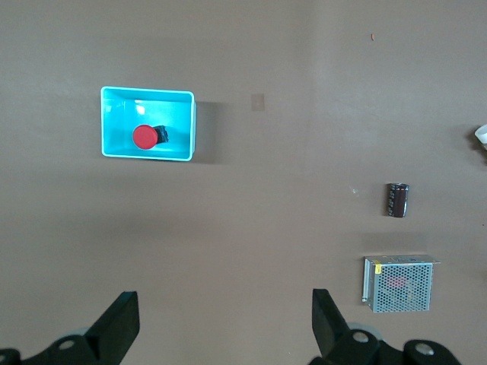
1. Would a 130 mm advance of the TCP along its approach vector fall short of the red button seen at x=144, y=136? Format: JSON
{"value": true}
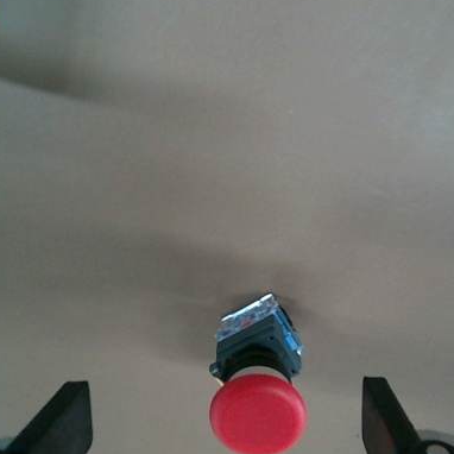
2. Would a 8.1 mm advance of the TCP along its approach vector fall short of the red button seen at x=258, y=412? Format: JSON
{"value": true}
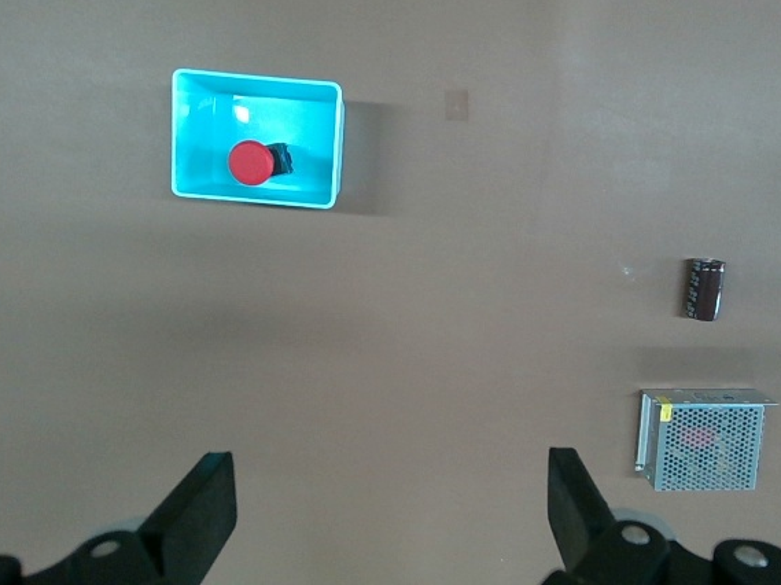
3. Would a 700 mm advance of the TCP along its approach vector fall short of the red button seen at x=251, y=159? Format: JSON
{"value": false}
